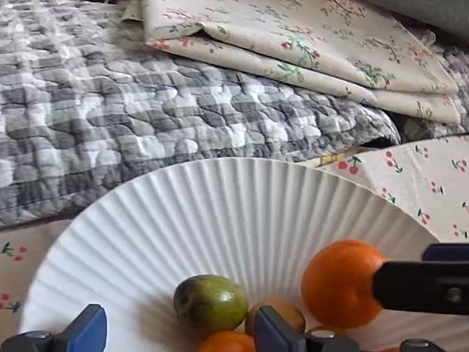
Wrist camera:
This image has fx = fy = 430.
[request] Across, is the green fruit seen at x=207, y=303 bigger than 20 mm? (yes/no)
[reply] Yes
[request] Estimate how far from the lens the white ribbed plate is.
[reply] Around 228 mm
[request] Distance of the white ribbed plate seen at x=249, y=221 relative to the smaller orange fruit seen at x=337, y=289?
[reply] Around 66 mm
